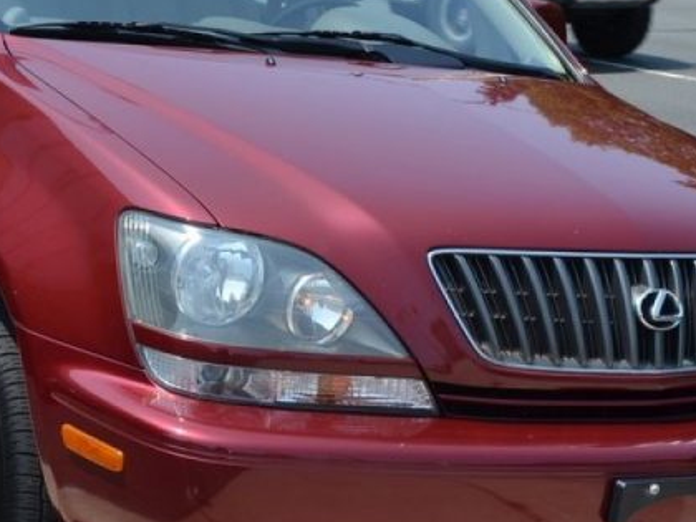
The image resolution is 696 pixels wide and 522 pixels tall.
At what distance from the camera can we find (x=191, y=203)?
3.12 m

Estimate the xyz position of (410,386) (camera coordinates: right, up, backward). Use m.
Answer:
(0.10, -0.21, -3.07)

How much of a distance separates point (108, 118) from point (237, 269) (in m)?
0.49

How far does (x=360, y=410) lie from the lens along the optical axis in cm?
305

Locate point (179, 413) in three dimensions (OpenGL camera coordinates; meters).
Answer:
(-0.27, -0.25, -2.99)

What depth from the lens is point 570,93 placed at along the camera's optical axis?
4291 millimetres

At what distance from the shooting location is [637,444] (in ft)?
10.4

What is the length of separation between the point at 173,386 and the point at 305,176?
0.47 m

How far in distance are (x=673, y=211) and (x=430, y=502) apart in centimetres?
82

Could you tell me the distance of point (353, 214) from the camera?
3154 mm

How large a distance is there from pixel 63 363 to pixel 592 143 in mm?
1261

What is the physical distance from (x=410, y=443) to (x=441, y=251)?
345 millimetres

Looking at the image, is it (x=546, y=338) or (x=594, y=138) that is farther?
(x=594, y=138)

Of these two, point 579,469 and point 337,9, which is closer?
point 579,469

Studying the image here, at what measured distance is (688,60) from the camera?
17.2 metres

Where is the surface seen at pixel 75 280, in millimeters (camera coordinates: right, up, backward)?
(-467, -34, -3154)

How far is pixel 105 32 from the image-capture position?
3.96m

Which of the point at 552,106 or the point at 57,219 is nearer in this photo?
the point at 57,219

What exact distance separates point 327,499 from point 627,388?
597mm

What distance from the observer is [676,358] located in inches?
129

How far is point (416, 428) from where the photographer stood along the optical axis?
9.99ft
